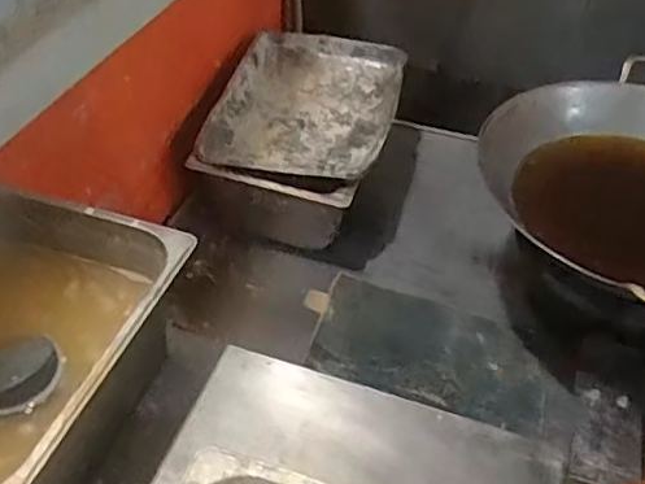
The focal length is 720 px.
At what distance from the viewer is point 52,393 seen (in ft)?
2.235

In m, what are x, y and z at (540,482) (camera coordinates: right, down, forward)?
(0.209, 0.230, 0.695)

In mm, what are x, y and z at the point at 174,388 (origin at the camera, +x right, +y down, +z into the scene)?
(-158, 156, 776)

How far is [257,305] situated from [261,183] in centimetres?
18.9

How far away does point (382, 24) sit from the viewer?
1.401 metres

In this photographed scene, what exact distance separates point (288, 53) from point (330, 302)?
1.611ft

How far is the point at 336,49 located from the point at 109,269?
729mm

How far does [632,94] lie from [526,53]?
24.6cm

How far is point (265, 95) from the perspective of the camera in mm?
1256

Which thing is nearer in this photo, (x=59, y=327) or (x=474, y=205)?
(x=59, y=327)

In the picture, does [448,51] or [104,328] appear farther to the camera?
[448,51]

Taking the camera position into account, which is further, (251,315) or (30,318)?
(251,315)

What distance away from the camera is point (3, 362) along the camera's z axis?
0.672 meters

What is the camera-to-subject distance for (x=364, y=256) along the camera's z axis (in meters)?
1.235

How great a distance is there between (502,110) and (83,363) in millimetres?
700

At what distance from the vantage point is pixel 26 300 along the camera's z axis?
0.722 m

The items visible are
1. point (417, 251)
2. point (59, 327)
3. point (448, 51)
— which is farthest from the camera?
point (448, 51)

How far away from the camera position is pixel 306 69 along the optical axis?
1327mm

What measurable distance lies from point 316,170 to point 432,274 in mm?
266

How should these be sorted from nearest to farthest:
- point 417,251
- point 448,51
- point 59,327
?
1. point 59,327
2. point 417,251
3. point 448,51

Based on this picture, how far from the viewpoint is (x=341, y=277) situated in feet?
3.781

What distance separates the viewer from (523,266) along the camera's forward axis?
119.0 centimetres

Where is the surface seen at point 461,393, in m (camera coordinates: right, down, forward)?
(0.193, 0.211, 1.005)
